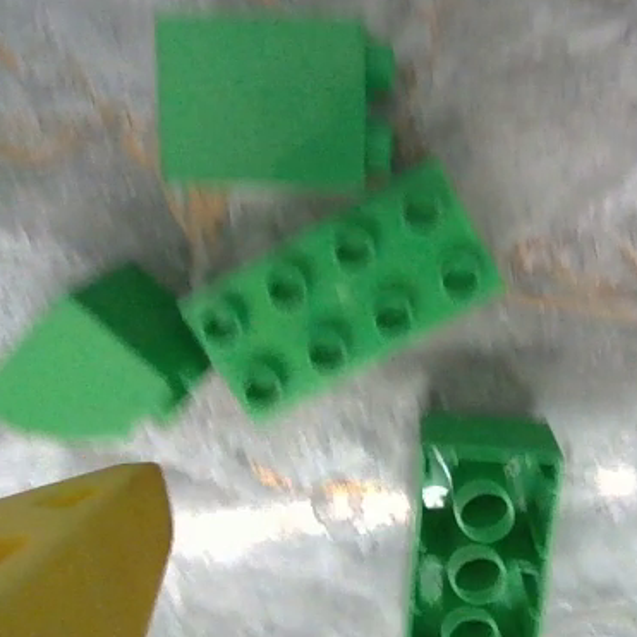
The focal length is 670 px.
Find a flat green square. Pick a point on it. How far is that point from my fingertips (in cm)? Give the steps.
Where the fingertips would meet: at (425, 493), depth ~ 9.3 cm
Flat green square: at (261, 102), depth ~ 12.3 cm
Forward = object depth - fingertip depth = 12.3 - 9.3 = 3.0 cm
Right of the fingertips ~ -3.0 cm
Down from the fingertips ~ -6.1 cm
Straight-line distance = sqrt(forward**2 + right**2 + down**2) = sqrt(3.0**2 + (-3.0)**2 + (-6.1)**2) = 7.4 cm
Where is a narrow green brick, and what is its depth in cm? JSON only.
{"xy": [485, 531], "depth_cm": 14.9}
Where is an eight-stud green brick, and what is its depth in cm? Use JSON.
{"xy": [339, 291], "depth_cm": 14.2}
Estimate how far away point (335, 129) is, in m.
0.124
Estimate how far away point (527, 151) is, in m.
0.157
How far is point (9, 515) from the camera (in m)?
0.074
